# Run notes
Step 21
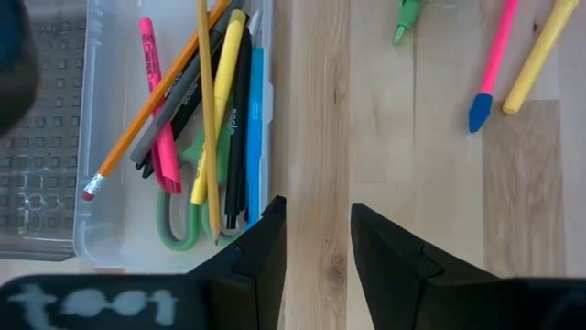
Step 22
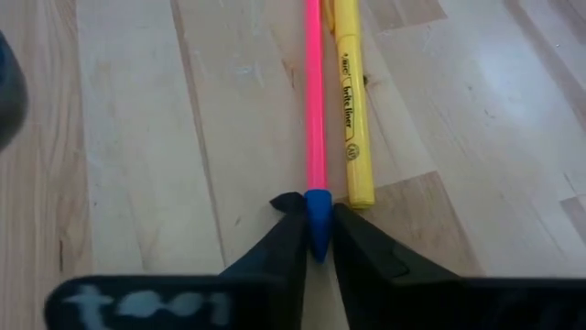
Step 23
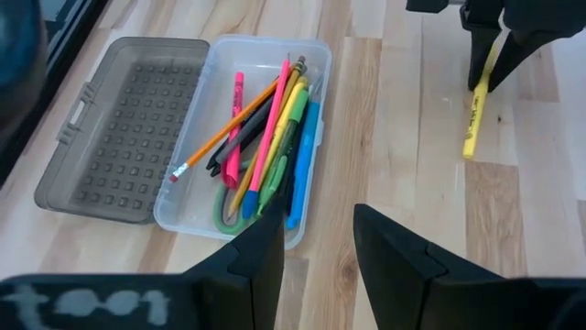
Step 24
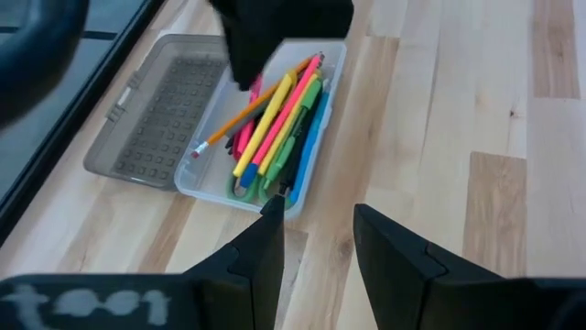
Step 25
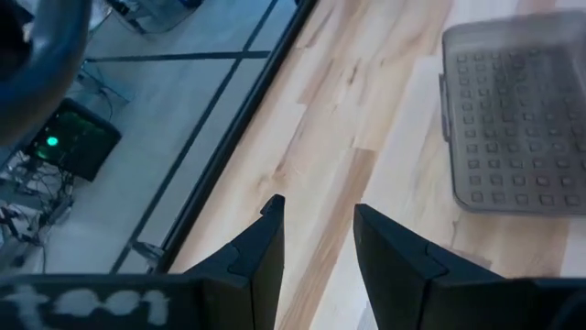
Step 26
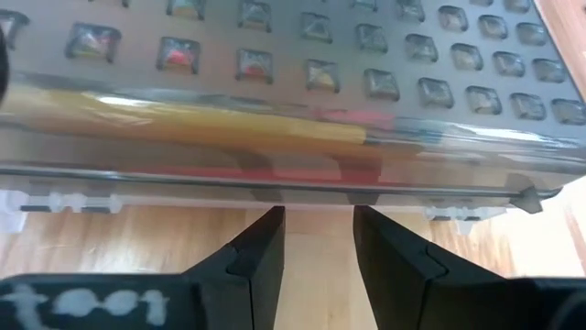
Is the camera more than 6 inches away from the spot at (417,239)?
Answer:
no
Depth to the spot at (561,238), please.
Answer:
It's 6.4 inches away.
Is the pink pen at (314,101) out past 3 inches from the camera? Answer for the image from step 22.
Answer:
yes
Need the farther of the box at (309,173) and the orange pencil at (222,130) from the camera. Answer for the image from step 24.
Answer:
The orange pencil lies farther out.
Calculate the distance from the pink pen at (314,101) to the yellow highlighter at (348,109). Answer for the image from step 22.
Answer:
Roughly 0.6 inches in a straight line.
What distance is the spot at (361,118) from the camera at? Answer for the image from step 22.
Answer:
Depth: 4.7 inches.
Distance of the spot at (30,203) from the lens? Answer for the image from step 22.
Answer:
Somewhere near 4.3 inches.
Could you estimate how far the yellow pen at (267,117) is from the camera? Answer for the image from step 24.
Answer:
12.4 inches from the camera.
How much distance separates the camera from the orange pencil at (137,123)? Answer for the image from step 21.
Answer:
8.1 inches from the camera.
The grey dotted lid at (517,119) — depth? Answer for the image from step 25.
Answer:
About 10.9 inches from the camera.
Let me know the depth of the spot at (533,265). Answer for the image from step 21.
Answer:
I'd say 7.3 inches.
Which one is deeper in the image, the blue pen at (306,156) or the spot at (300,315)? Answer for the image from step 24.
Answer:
My answer is the blue pen at (306,156).
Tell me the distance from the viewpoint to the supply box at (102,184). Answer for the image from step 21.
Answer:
Roughly 7.9 inches from the viewpoint.
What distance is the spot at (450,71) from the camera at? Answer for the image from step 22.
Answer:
Approximately 5.5 inches.
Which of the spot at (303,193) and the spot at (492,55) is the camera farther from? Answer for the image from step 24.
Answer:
The spot at (492,55) sits farther back.
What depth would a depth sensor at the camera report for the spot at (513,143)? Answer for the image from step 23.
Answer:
Maybe 11.1 inches.
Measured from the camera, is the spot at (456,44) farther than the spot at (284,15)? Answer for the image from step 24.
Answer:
yes
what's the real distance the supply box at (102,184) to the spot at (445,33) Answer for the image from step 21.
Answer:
approx 10.2 inches
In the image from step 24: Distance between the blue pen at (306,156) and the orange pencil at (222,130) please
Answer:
Roughly 3.9 inches in a straight line.
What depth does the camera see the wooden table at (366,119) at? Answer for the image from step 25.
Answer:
Its depth is about 15.0 inches.
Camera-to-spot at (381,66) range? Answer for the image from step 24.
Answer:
Roughly 13.9 inches.
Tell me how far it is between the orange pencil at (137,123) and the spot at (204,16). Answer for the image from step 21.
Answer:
Around 3.5 inches, point to point.
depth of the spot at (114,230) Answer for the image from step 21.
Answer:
8.9 inches from the camera.
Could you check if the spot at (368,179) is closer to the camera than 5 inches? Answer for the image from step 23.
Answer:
no
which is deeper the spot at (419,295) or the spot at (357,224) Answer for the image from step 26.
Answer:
My answer is the spot at (357,224).
